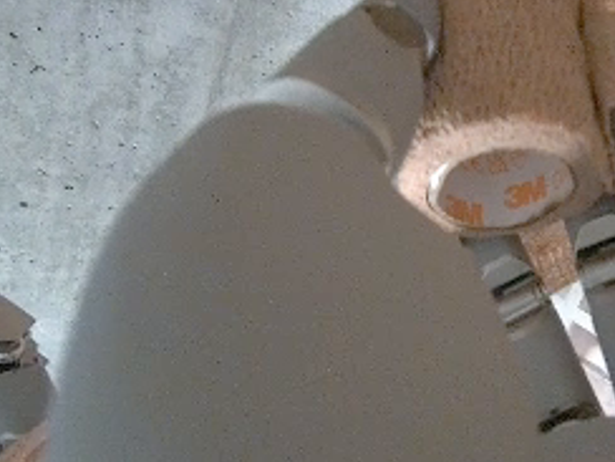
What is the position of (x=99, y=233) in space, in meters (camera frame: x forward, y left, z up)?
(1.019, 0.301, -0.009)

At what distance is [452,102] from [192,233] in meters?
0.064

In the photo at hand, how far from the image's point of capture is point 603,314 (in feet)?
0.365

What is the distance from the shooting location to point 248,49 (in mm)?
989

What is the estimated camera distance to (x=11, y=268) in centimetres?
98.0

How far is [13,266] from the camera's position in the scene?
3.224 feet

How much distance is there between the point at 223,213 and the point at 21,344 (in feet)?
0.772

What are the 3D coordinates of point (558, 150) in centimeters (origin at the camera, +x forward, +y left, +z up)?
(10.8, -5.1, 1.6)

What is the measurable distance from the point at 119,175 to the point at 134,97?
117 mm

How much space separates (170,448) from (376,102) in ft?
0.194

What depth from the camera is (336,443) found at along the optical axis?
4.8 cm

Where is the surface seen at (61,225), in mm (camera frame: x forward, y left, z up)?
(986, 340, 1)

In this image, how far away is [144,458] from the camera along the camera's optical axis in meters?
0.052

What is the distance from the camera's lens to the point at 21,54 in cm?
85.2

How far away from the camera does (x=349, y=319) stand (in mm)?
56

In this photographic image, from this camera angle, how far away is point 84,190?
0.976m

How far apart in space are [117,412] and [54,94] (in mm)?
903
